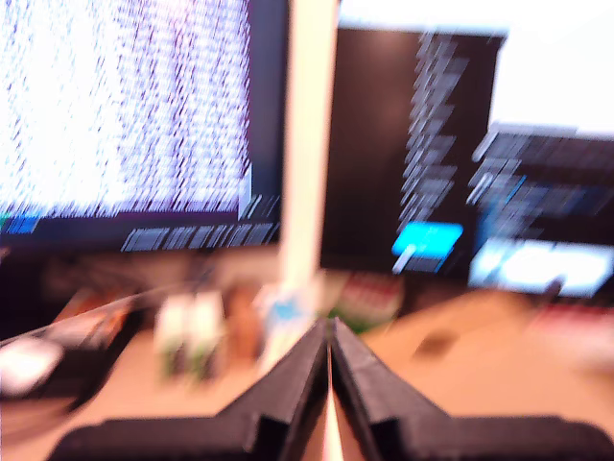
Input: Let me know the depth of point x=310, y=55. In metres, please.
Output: 0.503 m
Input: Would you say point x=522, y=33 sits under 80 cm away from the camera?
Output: yes
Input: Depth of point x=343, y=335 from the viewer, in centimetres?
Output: 11.6 cm
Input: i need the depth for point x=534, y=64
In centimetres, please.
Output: 49.9 cm
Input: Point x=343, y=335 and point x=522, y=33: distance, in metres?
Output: 0.512 m
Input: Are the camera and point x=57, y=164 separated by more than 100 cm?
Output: no
